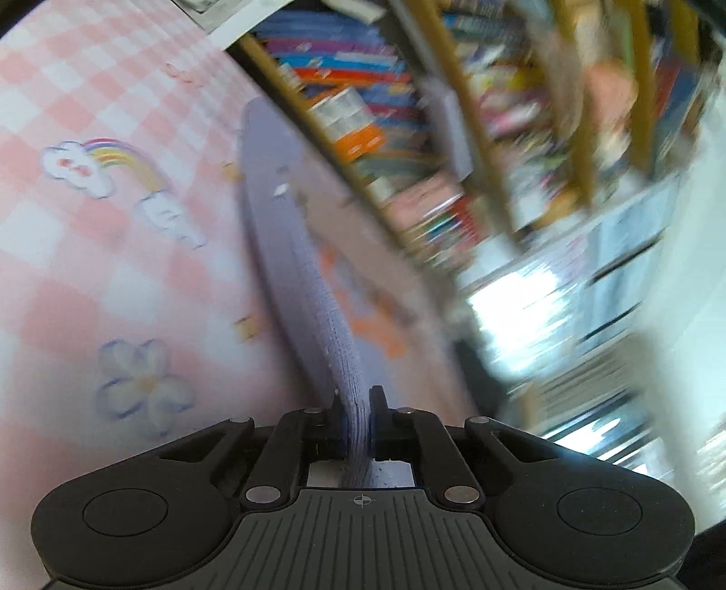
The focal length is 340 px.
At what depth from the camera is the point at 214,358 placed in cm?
14.6

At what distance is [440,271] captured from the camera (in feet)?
2.917

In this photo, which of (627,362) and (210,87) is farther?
(627,362)

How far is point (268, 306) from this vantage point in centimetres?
20.8

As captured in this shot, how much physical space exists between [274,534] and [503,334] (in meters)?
2.347

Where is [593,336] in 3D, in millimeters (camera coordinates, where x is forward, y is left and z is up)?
(2666, -2160, -213)

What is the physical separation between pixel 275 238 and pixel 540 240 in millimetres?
966

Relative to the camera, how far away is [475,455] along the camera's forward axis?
0.271 ft

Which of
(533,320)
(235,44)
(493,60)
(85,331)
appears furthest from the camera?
(533,320)

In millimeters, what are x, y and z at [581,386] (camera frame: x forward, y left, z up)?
(3260, -2507, -834)

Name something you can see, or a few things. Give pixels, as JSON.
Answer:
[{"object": "sweater", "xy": [291, 254]}, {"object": "pink checked sheet", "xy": [68, 254]}]

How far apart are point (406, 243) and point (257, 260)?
2.169ft

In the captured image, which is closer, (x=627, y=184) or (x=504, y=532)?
(x=504, y=532)

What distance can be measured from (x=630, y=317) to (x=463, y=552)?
3.568m

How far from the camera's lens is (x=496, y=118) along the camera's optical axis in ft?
2.120

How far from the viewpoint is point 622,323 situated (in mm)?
2604

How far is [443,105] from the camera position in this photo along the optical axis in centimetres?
53.7

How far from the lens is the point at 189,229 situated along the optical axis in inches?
6.60
